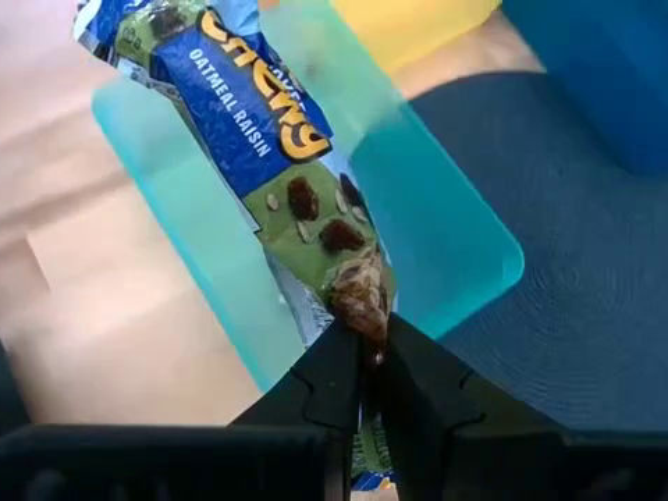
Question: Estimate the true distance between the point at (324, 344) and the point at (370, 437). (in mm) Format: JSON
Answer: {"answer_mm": 23}

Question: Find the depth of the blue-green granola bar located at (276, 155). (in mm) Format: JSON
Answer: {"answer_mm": 93}

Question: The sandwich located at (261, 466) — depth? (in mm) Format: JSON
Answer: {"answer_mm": null}

